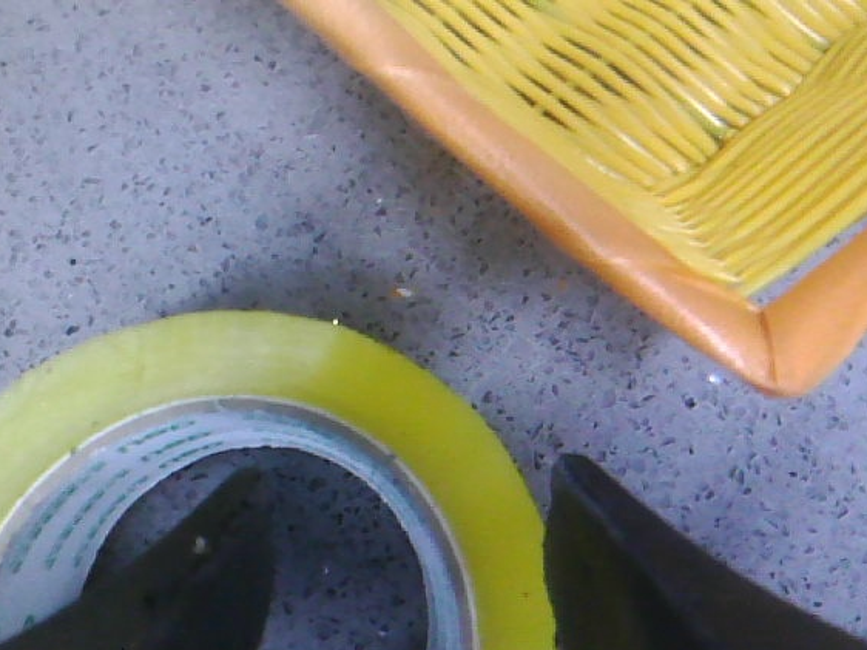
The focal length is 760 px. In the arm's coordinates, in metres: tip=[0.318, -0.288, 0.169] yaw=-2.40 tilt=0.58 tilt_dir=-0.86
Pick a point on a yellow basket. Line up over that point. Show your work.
Yellow basket: at (691, 142)
Going straight down, the gripper lands at: (392, 543)
Error right in the image ≈ 0.066 m
Error up in the image ≈ 0.093 m
Image right, in the arm's axes = (cos(yaw), sin(yaw)) = (cos(-2.40), sin(-2.40)) = (-0.737, -0.675)
Image up, in the arm's axes = (-sin(yaw), cos(yaw)) = (0.675, -0.737)
Move = error right × image right + error up × image up = 0.066 × (-0.737, -0.675) + 0.093 × (0.675, -0.737) = (0.014, -0.113) m
New position = tip + move = (0.318, -0.288) + (0.014, -0.113) = (0.332, -0.401) m
Length of the move = √(0.014² + (-0.113)²) = 0.114 m
Lined up already (within 0.02 m)? 0.114 ≥ 0.02, so no
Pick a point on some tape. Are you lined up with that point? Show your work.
Tape: at (20, 501)
Going straight down, the gripper lands at: (392, 543)
Error right in the image ≈ -0.060 m
Error up in the image ≈ 0.007 m
Image right, in the arm's axes = (cos(yaw), sin(yaw)) = (cos(-2.40), sin(-2.40)) = (-0.737, -0.675)
Image up, in the arm's axes = (-sin(yaw), cos(yaw)) = (0.675, -0.737)
Move = error right × image right + error up × image up = -0.060 × (-0.737, -0.675) + 0.007 × (0.675, -0.737) = (0.049, 0.035) m
New position = tip + move = (0.318, -0.288) + (0.049, 0.035) = (0.367, -0.253) m
Length of the move = √(0.049² + 0.035²) = 0.060 m
Lined up (within 0.02 m)? 0.060 ≥ 0.02, so no
